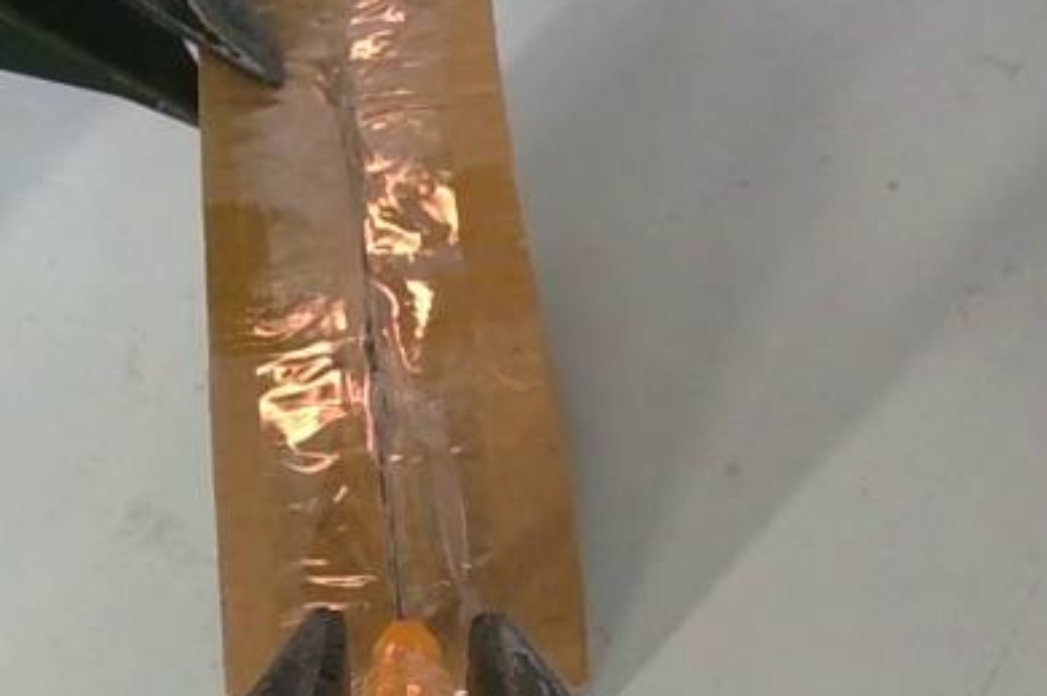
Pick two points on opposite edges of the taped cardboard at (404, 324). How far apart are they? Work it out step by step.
Real span ≈ 7.6 cm
Edges: (210, 336), (536, 317)
Span in pixels = √((536 - 210)² + (336 - 317)²) = 327 px
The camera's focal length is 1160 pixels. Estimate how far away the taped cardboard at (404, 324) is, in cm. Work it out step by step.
Depth = focal length · real span / span in pixels = 1160 · 7.6 / 327 = 27.0 cm
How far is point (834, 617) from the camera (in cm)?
40.4
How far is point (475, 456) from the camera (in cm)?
25.2
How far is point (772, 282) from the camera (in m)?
0.443
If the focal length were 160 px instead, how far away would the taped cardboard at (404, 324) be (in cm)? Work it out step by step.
Depth = focal length · real span / span in pixels = 160 · 7.6 / 327 = 3.7 cm
